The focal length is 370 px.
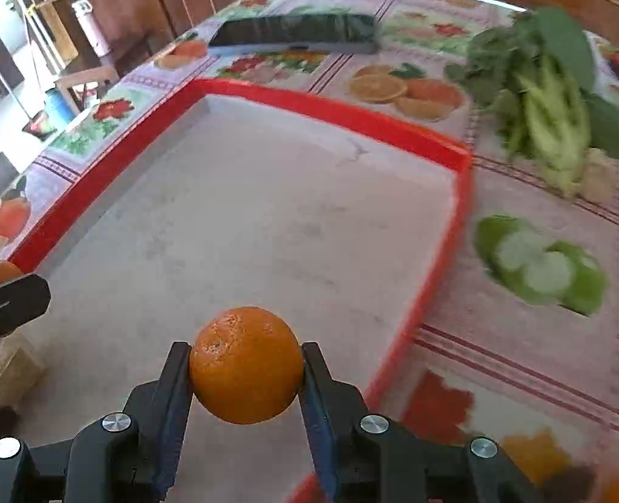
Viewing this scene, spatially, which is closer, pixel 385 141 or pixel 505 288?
pixel 505 288

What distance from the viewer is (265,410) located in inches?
3.87

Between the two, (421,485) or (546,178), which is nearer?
(421,485)

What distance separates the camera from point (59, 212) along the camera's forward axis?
0.19m

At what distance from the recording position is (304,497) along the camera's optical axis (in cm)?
10.2

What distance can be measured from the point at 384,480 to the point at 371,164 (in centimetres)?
18.2

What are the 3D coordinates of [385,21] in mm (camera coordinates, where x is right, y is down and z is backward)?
(91, -240, -335)

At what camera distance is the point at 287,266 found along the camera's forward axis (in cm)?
18.3

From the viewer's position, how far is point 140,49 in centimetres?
114.4

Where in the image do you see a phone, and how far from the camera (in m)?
(294, 32), 0.314 m

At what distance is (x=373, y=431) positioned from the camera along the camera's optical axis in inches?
3.02

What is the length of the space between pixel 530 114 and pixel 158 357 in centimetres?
25.9

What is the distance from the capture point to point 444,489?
0.07 meters

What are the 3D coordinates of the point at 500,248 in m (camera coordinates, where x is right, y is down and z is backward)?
(0.102, -0.002, -0.178)

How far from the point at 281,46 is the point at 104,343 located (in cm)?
28.7

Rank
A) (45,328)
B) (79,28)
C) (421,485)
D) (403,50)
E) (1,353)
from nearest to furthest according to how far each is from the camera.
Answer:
1. (421,485)
2. (1,353)
3. (45,328)
4. (403,50)
5. (79,28)

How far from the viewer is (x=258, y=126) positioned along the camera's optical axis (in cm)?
24.4

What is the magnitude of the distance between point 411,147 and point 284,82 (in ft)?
0.45
